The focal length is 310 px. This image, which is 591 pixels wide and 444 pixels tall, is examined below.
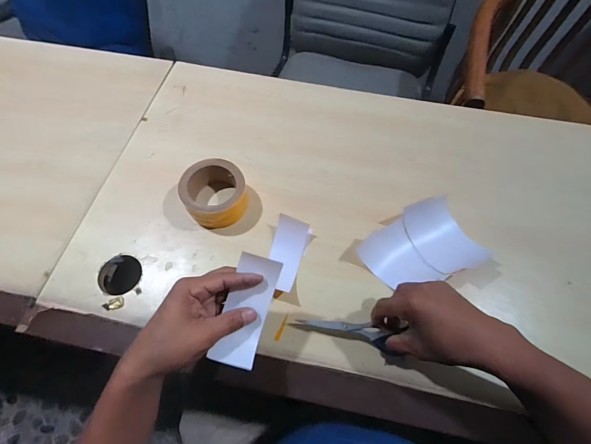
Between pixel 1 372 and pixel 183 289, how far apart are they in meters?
1.299

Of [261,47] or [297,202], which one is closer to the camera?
[297,202]

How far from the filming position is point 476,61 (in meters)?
0.862

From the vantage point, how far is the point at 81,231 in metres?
0.507

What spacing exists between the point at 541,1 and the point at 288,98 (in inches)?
40.69

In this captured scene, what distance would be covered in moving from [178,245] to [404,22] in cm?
102.5

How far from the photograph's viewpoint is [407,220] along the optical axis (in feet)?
1.672

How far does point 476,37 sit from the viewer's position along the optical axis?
2.888 feet

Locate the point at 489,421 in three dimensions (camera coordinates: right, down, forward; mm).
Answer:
(226, 232, 365)

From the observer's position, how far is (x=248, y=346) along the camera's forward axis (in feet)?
1.146

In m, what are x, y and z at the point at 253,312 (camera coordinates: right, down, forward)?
(-0.048, 0.103, 0.357)

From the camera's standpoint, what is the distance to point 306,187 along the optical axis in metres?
0.548

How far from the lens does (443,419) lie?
0.383 m

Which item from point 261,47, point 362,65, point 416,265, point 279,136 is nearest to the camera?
point 416,265

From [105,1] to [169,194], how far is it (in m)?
0.841

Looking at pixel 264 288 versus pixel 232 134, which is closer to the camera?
pixel 264 288

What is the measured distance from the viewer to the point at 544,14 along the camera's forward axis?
1.079m

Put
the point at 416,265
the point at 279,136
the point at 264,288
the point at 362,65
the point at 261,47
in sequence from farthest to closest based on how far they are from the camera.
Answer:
the point at 261,47 > the point at 362,65 > the point at 279,136 > the point at 416,265 > the point at 264,288

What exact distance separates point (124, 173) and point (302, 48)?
974mm

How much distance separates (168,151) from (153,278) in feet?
0.807

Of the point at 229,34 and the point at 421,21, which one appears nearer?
the point at 421,21

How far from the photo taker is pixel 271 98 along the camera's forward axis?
647 mm

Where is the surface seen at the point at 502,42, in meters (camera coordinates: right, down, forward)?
(0.729, -0.632, 1.103)
